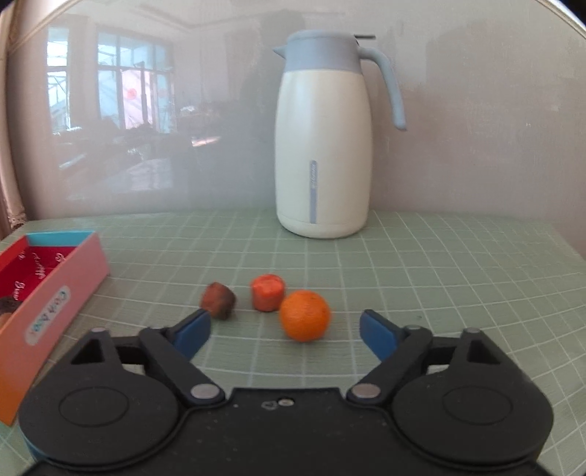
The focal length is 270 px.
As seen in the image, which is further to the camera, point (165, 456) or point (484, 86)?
point (484, 86)

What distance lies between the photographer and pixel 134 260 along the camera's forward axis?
31.6 centimetres

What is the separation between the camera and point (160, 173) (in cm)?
46.2

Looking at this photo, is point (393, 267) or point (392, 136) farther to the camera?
point (392, 136)

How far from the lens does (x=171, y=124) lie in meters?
0.42

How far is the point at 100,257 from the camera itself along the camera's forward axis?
270mm

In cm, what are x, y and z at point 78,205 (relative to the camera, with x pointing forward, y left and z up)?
(50.4, 50.0, 10.4)

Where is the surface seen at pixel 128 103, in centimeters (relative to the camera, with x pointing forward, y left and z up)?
(39.8, 30.2, 27.6)

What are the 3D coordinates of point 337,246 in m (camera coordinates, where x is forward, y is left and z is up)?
(0.335, -0.061, 0.003)

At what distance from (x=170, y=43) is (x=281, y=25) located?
0.20m

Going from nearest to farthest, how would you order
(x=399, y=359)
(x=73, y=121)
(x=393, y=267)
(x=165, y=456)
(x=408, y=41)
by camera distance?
(x=165, y=456)
(x=399, y=359)
(x=393, y=267)
(x=408, y=41)
(x=73, y=121)

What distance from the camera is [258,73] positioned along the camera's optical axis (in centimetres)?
36.9

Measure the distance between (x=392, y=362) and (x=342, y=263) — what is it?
235 millimetres

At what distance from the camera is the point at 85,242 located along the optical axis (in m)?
0.24

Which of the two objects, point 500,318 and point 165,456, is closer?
point 165,456

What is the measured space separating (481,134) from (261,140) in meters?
0.40

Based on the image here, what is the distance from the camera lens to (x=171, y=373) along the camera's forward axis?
0.203 ft

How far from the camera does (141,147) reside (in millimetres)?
439

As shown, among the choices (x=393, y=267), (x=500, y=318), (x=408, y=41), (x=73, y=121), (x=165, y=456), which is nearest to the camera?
(x=165, y=456)

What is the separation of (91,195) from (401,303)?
631 millimetres

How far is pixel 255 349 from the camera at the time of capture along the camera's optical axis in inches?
7.89

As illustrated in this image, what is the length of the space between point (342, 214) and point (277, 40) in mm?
298

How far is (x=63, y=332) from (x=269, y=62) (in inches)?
18.00
